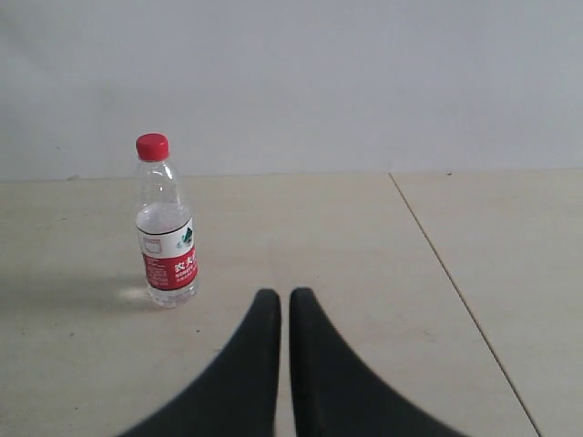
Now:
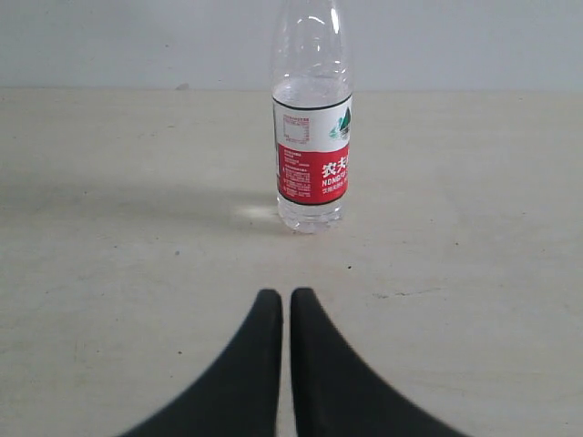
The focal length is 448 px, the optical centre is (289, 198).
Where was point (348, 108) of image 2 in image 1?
[188, 227]
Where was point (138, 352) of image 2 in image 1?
[47, 412]
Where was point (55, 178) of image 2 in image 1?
out of view
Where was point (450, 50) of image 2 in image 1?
[284, 147]
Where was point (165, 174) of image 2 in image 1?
[60, 266]
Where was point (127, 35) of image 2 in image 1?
[21, 141]
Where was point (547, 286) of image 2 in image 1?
hidden
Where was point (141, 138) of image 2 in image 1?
[38, 233]
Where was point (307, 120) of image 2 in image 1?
[159, 240]
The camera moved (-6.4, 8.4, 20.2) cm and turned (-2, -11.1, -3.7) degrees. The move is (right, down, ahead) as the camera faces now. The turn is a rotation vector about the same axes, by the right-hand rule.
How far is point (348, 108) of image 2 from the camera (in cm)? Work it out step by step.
Same point in image 1: (188, 227)
Lens distortion: small
Without the rotation = (188, 227) rotated by (2, 11.1, 3.7) degrees = (275, 207)
Parallax in y = 207 - 108 = 99 px
Pixels from centre = 207 - 198 = 9 px
Depth = (focal length × move down - pixels from centre × move ahead) / parallax = (448 × 8.4 - 9 × 20.2) / 99 = (3763.2 - 181.8) / 99 = 3581.4 / 99 = 36.2 cm
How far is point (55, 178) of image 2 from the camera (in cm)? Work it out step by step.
Same point in image 1: out of view, so can't triangulate
Depth ≈ 49.9 cm
